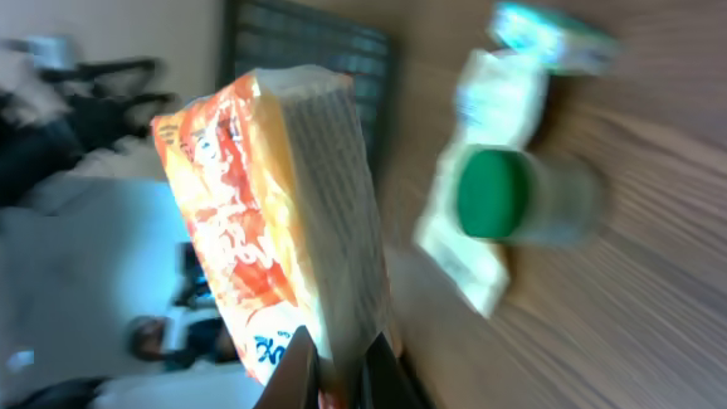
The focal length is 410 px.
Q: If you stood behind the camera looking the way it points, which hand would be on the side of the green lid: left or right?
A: Right
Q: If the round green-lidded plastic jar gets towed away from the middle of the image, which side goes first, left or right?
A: Right
